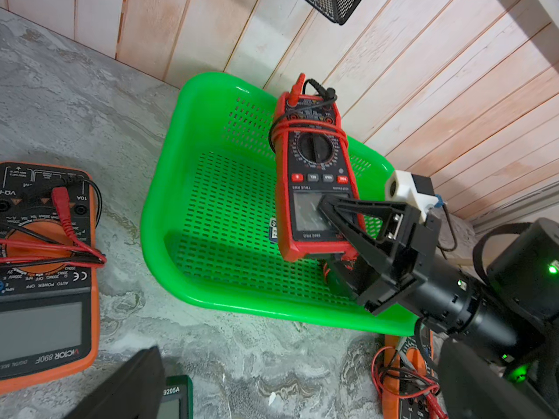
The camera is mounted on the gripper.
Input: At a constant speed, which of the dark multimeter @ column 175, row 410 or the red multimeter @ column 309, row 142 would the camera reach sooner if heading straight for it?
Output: the dark multimeter
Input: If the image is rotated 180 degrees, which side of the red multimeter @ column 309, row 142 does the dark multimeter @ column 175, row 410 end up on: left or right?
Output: right
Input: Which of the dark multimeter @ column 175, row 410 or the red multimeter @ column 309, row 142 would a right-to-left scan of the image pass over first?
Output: the red multimeter
